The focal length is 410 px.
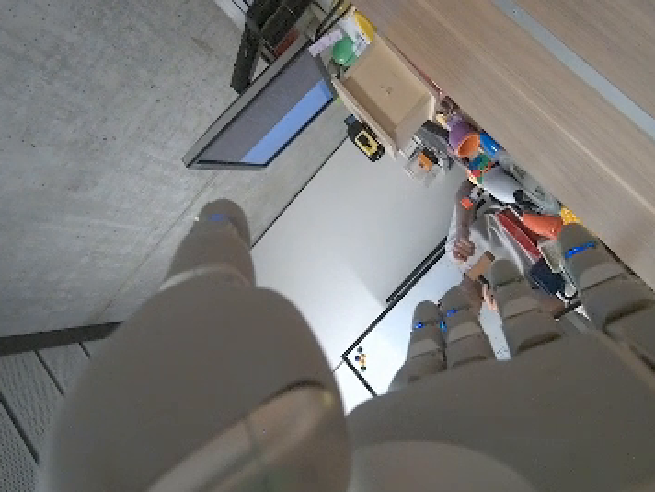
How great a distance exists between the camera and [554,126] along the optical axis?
1.238ft

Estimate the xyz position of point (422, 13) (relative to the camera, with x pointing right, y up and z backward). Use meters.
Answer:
(0.104, 0.228, -0.439)

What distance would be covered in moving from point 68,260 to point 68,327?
0.441 m

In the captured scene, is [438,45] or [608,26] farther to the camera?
[438,45]

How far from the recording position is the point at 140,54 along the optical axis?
1231 mm

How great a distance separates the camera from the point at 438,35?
1.460 ft

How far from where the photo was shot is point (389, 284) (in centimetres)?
223.4

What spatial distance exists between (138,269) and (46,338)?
0.429m

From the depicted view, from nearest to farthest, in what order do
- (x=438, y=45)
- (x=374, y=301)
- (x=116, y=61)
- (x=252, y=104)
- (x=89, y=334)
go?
(x=438, y=45), (x=252, y=104), (x=116, y=61), (x=89, y=334), (x=374, y=301)

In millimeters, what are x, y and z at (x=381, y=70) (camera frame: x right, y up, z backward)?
(93, 266, -683)

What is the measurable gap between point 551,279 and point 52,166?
1423 millimetres

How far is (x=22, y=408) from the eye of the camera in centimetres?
151.6

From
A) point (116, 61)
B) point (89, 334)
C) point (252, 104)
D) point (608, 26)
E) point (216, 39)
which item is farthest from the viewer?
point (89, 334)

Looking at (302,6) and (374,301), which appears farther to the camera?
(374,301)

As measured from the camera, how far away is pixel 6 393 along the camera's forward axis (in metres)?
1.513

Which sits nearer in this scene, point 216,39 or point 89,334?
point 216,39

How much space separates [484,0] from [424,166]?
186.8cm

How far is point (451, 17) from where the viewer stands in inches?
15.31

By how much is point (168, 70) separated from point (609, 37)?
4.361ft

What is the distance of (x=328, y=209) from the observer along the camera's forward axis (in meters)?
2.412

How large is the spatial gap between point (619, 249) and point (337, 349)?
195.0 centimetres

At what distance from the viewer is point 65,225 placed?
4.849 feet

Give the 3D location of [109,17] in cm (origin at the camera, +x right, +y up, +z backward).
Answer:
(-54.9, 53.2, -110.3)
